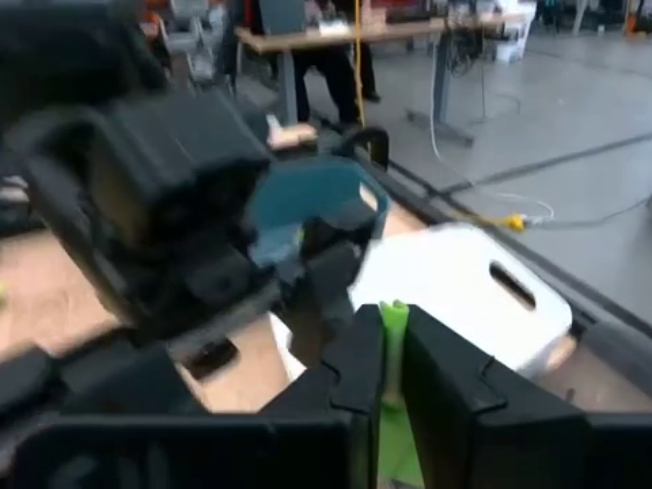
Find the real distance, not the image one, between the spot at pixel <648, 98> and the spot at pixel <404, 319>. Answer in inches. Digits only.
177.3
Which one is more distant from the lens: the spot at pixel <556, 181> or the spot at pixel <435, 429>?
spot at pixel <556, 181>
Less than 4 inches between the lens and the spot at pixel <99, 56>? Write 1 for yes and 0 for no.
0
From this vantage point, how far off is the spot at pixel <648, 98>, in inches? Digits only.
137.9
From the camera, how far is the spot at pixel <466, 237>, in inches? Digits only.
14.9
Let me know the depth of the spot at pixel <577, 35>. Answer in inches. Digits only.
202.4
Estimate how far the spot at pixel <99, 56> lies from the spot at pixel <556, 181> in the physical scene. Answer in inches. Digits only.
104.4
